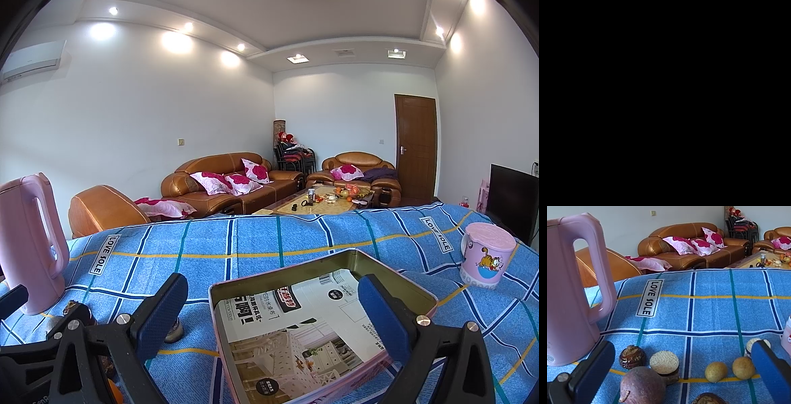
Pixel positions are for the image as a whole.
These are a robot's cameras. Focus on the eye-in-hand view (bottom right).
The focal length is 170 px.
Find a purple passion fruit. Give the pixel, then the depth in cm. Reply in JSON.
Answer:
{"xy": [642, 388], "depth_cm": 13.8}

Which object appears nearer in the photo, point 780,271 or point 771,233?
point 780,271

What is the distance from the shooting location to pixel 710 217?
337.2 cm

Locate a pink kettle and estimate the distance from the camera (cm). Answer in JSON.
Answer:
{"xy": [552, 293], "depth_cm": 18.5}

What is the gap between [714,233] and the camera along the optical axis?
2.826m

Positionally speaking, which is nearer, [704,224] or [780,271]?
[780,271]

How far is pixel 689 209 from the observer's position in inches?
113.28

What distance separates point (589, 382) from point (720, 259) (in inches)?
95.15

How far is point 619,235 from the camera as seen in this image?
7.000 feet

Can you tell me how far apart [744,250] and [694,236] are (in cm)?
105.2

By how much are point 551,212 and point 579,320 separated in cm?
202.9

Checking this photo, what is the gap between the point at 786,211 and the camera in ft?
8.797

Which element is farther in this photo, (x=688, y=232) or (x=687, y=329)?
(x=688, y=232)

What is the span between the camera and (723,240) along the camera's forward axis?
3108 millimetres

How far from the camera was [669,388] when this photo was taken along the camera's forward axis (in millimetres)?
181

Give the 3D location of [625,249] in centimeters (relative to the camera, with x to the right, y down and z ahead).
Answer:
(-64.6, -80.8, 226.9)

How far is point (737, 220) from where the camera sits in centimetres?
322.1

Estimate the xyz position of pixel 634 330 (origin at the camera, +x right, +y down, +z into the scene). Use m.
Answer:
(-0.057, 0.043, 0.268)

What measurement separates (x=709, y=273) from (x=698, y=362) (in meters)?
0.197
